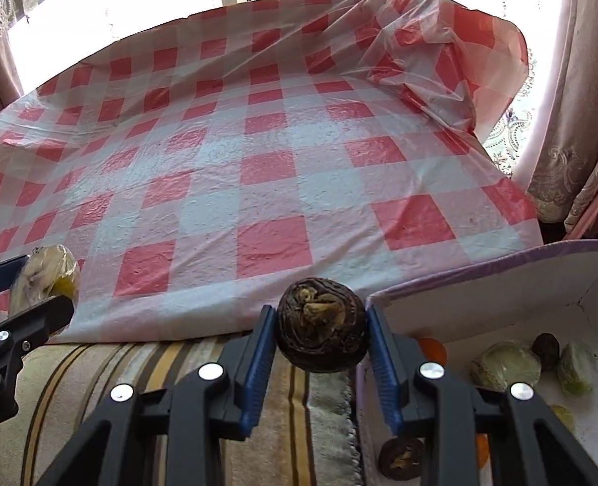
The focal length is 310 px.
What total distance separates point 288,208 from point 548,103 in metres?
1.011

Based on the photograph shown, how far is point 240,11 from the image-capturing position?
0.509 metres

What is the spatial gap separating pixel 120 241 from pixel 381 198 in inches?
9.88

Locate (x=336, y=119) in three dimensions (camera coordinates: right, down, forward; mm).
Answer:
(46, -157, 367)

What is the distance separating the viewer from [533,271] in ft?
0.667

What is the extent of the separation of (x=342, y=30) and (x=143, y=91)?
42.0 cm

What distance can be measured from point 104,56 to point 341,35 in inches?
21.07

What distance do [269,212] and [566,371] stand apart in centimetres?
32.1

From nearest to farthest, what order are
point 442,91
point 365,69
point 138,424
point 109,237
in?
1. point 138,424
2. point 109,237
3. point 442,91
4. point 365,69

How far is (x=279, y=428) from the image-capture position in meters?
0.147

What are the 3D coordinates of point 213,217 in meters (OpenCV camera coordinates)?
(-0.076, -0.022, 0.267)

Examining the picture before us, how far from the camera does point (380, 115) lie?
1.204ft

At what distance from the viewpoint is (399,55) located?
1.240 ft

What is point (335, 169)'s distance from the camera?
29.2 cm

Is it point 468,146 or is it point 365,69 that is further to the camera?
point 365,69

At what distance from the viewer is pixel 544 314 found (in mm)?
257

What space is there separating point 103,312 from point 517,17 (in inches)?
43.80

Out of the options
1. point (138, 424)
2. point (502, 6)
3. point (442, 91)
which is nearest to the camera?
point (138, 424)

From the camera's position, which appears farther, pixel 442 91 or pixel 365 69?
pixel 365 69

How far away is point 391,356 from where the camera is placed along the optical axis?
3.34 inches

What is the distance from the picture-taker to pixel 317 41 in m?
0.504

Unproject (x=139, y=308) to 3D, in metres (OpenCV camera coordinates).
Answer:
(-0.123, 0.050, 0.208)

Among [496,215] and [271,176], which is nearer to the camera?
[496,215]
